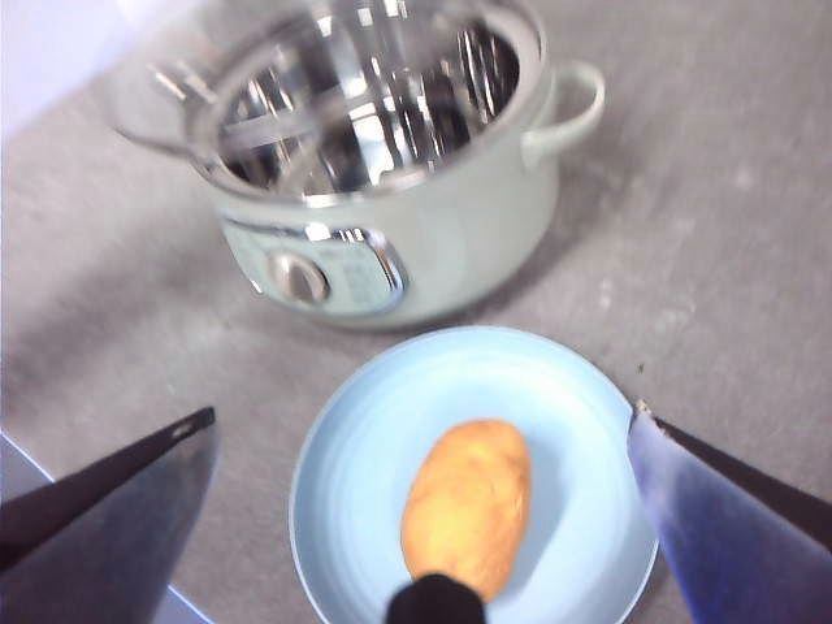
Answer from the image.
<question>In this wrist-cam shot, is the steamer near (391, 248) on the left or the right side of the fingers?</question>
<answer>left</answer>
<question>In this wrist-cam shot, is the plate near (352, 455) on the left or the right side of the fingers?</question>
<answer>left</answer>
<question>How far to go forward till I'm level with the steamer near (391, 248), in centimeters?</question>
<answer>21.1 cm</answer>
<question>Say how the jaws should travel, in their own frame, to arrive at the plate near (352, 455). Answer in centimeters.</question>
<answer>4.4 cm to the left, 14.0 cm down, 18.6 cm forward</answer>
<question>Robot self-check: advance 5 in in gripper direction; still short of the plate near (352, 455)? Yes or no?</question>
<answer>yes</answer>
